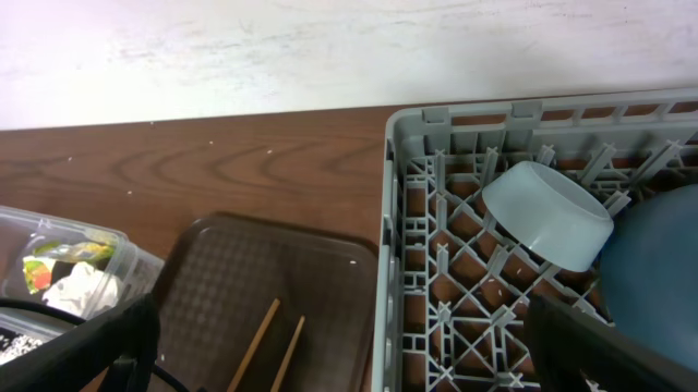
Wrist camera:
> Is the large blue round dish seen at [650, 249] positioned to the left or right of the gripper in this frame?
Right.
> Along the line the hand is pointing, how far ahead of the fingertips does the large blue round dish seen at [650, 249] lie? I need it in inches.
7.0 inches.
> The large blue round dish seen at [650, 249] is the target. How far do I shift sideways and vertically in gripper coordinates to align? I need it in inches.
10.0 inches right; 3.6 inches down.
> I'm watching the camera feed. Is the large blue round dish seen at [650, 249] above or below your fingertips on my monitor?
Above.
